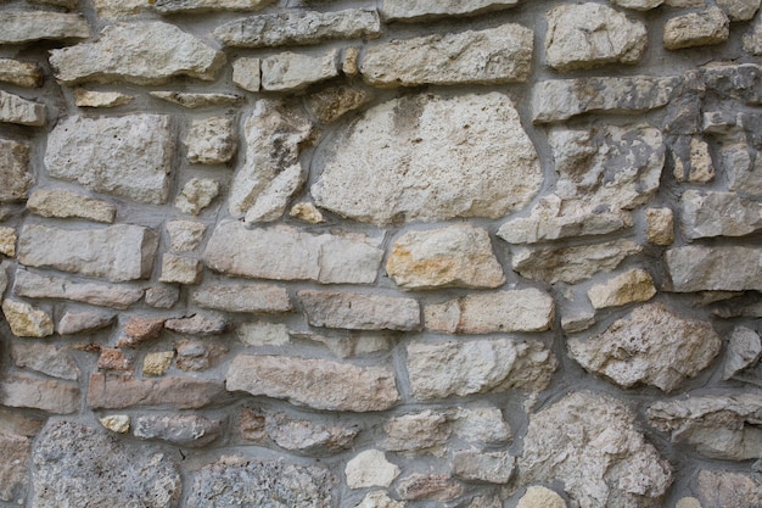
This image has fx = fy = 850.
Let me check the distance from the small stone @ <696, 29> to the large gray stone @ <431, 161>.
[A] 0.30 metres [B] 0.60 metres [C] 1.19 metres [D] 2.36 metres
B
What depth does the camera see the small stone @ <696, 29> at?
[A] 1.72 metres [B] 2.91 metres
A
the depth at pixel <357, 156>?
[A] 1.85 metres [B] 0.88 metres
A
